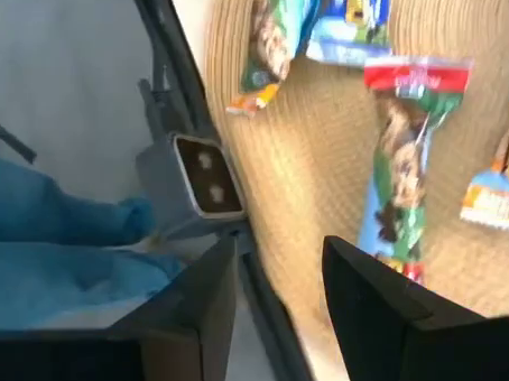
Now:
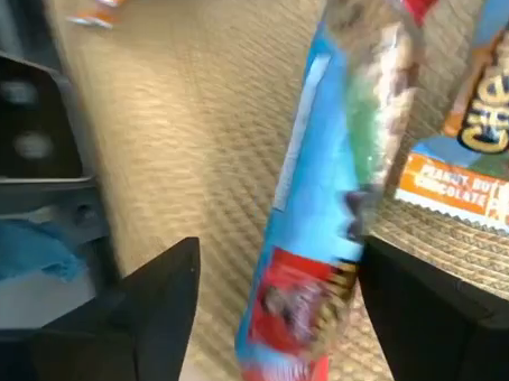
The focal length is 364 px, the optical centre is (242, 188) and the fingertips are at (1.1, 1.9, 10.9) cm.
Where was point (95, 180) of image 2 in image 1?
[246, 213]
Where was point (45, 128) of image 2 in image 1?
[218, 182]
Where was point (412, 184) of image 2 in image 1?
[472, 205]
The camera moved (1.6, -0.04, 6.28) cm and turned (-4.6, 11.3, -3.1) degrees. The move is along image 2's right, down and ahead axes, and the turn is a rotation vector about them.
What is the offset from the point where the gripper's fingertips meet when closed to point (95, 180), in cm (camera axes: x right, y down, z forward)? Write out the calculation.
In image 1: (246, 213)
Lens distortion: small
Without the rotation = (246, 213) rotated by (4.6, -11.3, 3.1) degrees = (173, 182)
Shift in x = 173 - 95 = 78 px
Pixels from centre = 173 - 242 = -69 px
Depth = (focal length * move right - pixels from centre * move ahead) / shift = (364 * 1.6 - (-69) * 6.28) / 78 = (582.4 - (-433.32)) / 78 = 1015.72 / 78 = 13.0 cm
Right of the camera = (x - centre x) * depth / focal length = (95 - 242) * 13.0 / 364 = -5.2 cm
Down from the camera = (y - centre y) * depth / focal length = (180 - 188) * 13.0 / 364 = -0.3 cm
From the fingertips = (right, down, depth) - fingertips = (-5.2, -0.3, 13.0) - (1.1, 1.9, 10.9) = (-6.3, -2.2, 2.1) cm
If I closed now, would that point be between the fingertips? no
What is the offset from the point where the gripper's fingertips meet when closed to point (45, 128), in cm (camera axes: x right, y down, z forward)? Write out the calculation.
In image 1: (218, 182)
Lens distortion: small
Without the rotation = (218, 182) rotated by (4.6, -11.3, 3.1) degrees = (145, 149)
Shift in x = 145 - 45 = 100 px
Pixels from centre = 145 - 242 = -97 px
Depth = (focal length * move right - pixels from centre * move ahead) / shift = (364 * 1.6 - (-97) * 6.28) / 100 = (582.4 - (-609.16)) / 100 = 1191.56 / 100 = 11.9 cm
Right of the camera = (x - centre x) * depth / focal length = (45 - 242) * 11.9 / 364 = -6.4 cm
Down from the camera = (y - centre y) * depth / focal length = (128 - 188) * 11.9 / 364 = -2.0 cm
From the fingertips = (right, down, depth) - fingertips = (-6.4, -2.0, 11.9) - (1.1, 1.9, 10.9) = (-7.5, -3.9, 1.0) cm
If I closed now, would that point be between the fingertips? no
